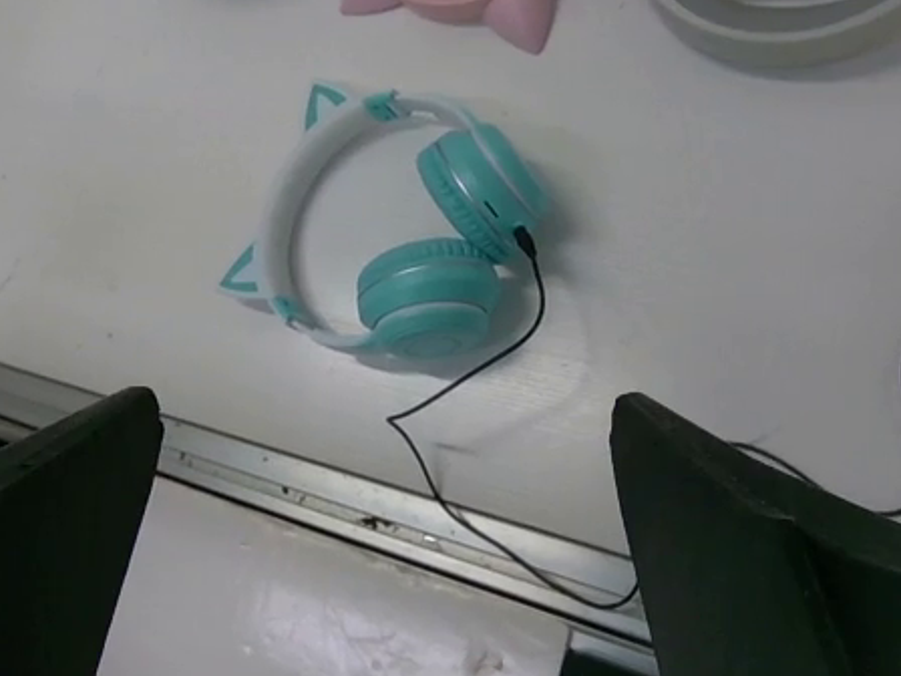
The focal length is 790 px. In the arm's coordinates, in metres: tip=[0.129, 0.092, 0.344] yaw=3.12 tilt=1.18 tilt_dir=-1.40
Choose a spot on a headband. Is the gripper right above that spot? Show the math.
Headband: pixel (517, 7)
Going straight down, the gripper lands at: (646, 489)
Gap right in the image ~ -0.059 m
Gap up in the image ~ 0.315 m
Image right, in the arm's axes = (cos(yaw), sin(yaw)) = (cos(3.12), sin(3.12)) = (-1.000, 0.022)
Image up, in the arm's axes = (-sin(yaw), cos(yaw)) = (-0.022, -1.000)
Move = gap right * image right + gap up * image up = -0.059 * (-1.000, 0.022) + 0.315 * (-0.022, -1.000) = (0.052, -0.316) m
New position = tip + move = (0.129, 0.092) + (0.052, -0.316) = (0.181, -0.224) m
Distance to move = sqrt(0.052**2 + (-0.316)**2) = 0.320 m
Lined up (within 0.02 m)? 0.320 >= 0.02, so no
